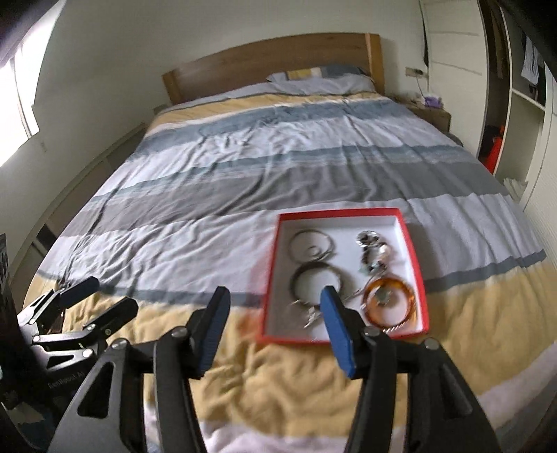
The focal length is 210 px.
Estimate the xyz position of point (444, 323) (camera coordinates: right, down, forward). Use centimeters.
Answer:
(22.8, 12.0, 20.1)

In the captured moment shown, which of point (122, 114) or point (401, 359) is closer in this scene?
point (401, 359)

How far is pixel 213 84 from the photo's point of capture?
1.423 metres

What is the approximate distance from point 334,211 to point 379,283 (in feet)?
0.452

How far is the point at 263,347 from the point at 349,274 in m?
0.160

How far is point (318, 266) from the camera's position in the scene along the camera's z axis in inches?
12.41

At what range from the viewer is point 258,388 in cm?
21.2

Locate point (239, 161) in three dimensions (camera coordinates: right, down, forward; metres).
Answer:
(-0.109, -0.222, 0.618)

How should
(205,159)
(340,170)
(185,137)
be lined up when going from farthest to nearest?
(185,137) → (205,159) → (340,170)

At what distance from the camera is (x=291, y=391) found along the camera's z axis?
0.200 meters

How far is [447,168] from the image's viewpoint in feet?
1.342

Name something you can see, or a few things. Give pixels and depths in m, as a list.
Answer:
- shallow red cardboard tray (400, 255): 0.292 m
- striped bed (279, 167): 0.542 m

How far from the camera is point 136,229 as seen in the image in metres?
0.479

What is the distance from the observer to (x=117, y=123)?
136.8cm

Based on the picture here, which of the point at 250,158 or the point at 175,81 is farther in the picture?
the point at 175,81

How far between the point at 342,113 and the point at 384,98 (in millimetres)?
487

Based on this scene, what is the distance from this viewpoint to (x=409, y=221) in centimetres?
33.1

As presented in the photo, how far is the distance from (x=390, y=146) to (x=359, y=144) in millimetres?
97
